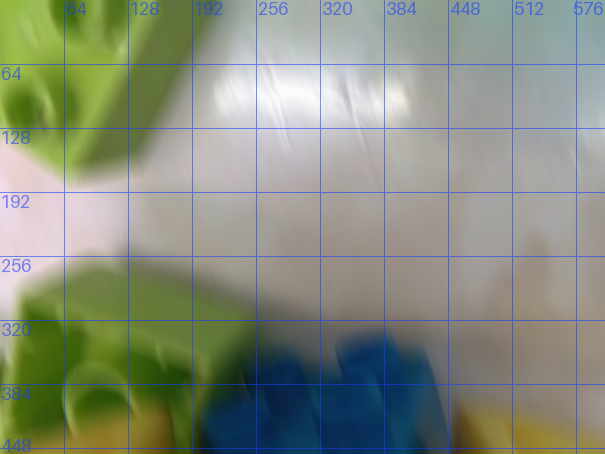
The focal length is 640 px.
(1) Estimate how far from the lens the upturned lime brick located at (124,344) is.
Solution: About 10.4 cm.
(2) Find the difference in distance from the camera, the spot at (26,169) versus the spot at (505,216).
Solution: About 2.1 cm.
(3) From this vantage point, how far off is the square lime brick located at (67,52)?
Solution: About 9.0 cm.
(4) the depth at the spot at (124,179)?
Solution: About 11.3 cm.
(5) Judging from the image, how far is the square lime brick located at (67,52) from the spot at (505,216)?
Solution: About 6.9 cm.
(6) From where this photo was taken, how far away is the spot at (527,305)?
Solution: About 9.8 cm.
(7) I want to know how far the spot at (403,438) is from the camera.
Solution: About 8.0 cm.
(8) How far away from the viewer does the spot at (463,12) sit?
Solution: About 9.2 cm.
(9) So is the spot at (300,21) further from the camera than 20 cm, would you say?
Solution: No.
